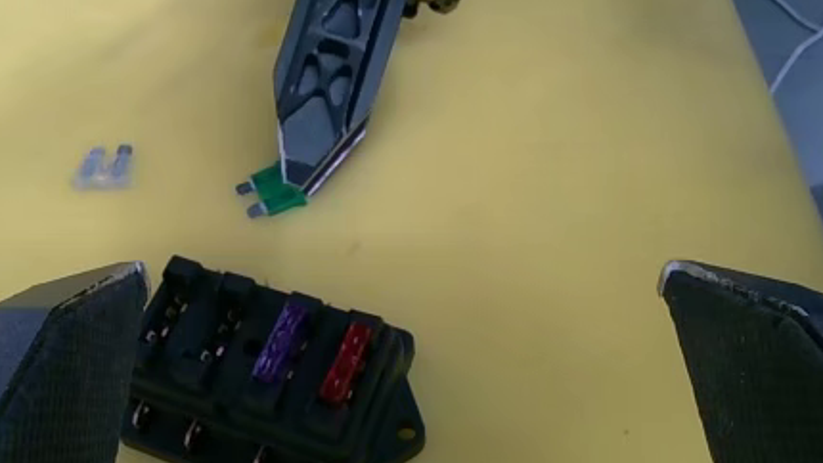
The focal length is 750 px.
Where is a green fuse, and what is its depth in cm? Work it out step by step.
Position in the image: (265, 182)
Opposite edges: (260, 171), (281, 212)
Apparent size = sqrt((281 - 260)**2 + (212 - 171)**2) = 46 px
Physical size ~ 1.5 cm
Distance from the camera = focal length * physical size / apparent size = 750 * 1.5 / 46 = 24.5 cm
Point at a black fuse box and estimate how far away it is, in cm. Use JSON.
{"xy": [268, 391], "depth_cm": 16.1}
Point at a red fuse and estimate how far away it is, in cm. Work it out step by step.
Position in the image: (337, 387)
Opposite edges: (329, 405), (367, 325)
Apparent size = sqrt((367 - 329)**2 + (405 - 325)**2) = 89 px
Physical size ~ 1.9 cm
Distance from the camera = focal length * physical size / apparent size = 750 * 1.9 / 89 = 16.0 cm
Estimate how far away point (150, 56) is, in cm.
26.9
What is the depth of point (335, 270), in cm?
21.6
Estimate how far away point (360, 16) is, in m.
0.20
